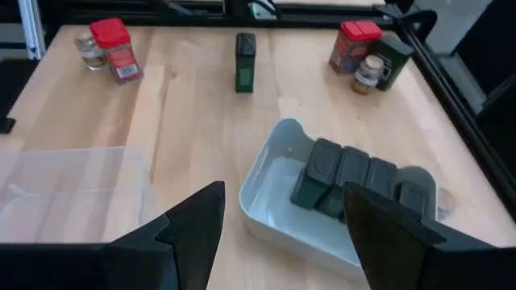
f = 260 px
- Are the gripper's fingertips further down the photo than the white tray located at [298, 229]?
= no
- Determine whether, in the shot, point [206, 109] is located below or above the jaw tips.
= above
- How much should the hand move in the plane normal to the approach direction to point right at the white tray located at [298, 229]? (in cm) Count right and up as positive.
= [4, -16]
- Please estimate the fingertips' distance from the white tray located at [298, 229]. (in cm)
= 24
